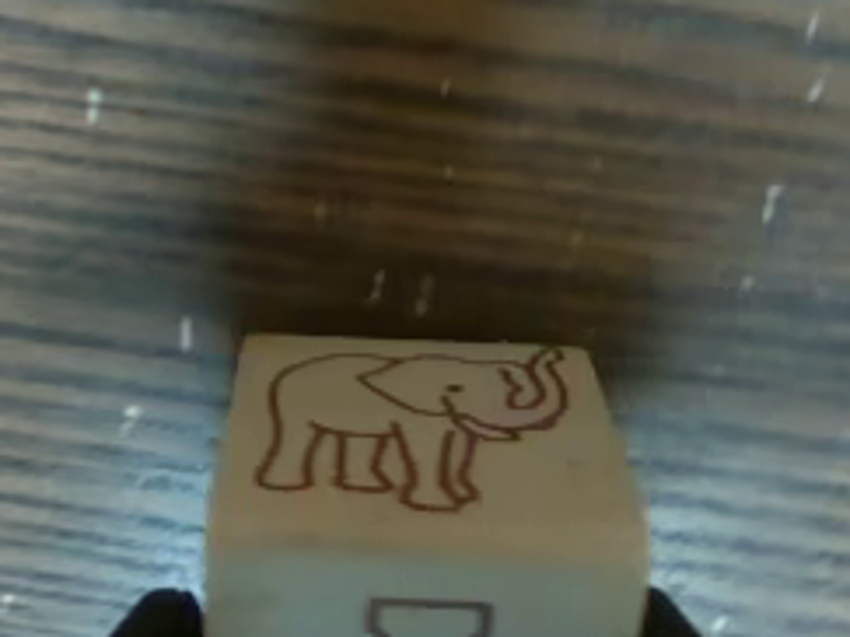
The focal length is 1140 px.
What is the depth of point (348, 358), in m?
0.099
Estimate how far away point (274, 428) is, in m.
0.087
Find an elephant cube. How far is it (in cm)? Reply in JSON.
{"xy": [428, 547], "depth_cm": 7.6}
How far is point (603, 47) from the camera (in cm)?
9.5
